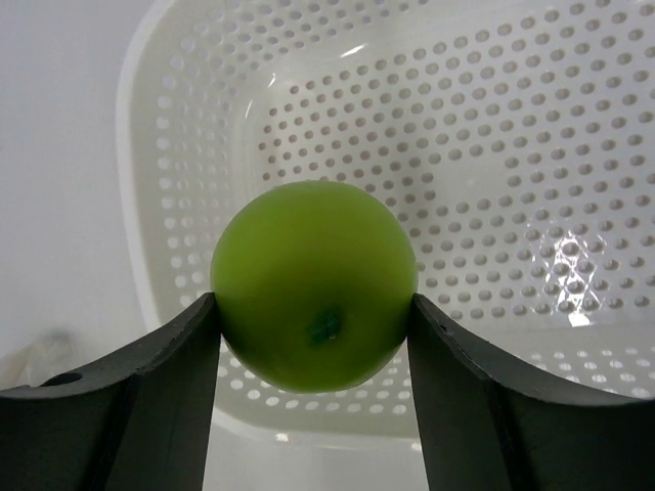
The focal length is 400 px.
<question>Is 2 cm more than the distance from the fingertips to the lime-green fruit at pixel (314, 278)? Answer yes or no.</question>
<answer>No</answer>
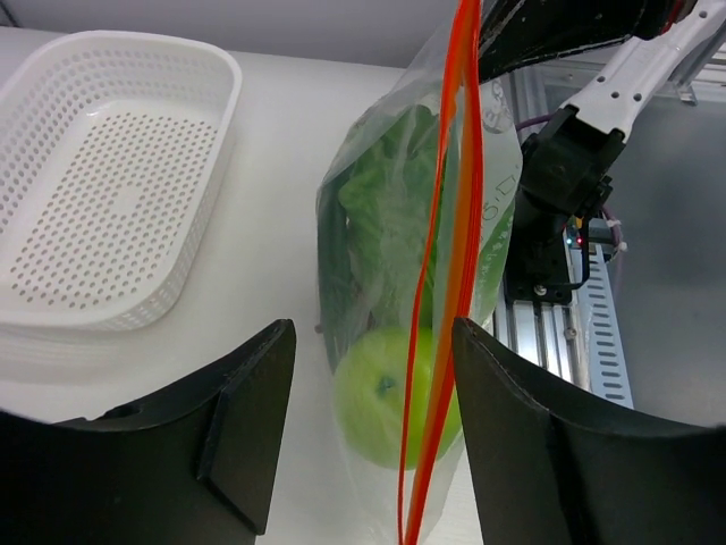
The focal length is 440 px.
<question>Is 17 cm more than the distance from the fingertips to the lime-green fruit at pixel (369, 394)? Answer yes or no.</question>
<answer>Yes</answer>
